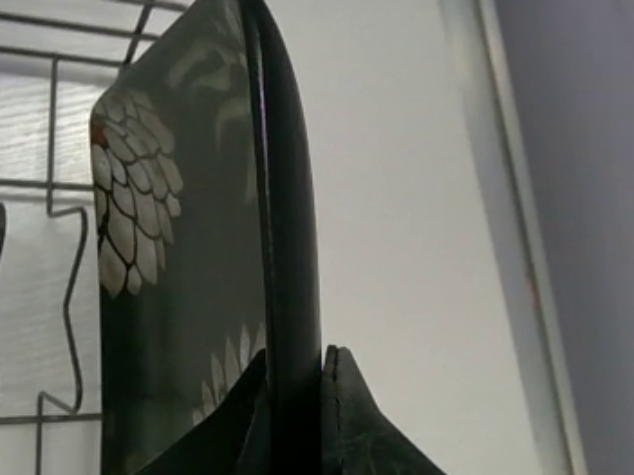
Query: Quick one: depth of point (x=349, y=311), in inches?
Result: about 15.9 inches
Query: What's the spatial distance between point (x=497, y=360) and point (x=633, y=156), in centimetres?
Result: about 14.5 centimetres
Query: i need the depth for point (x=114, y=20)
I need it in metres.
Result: about 0.368 metres
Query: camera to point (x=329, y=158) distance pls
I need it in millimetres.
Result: about 407 millimetres
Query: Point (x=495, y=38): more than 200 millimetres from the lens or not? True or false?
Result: true
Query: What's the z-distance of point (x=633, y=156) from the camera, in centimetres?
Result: about 39.2 centimetres
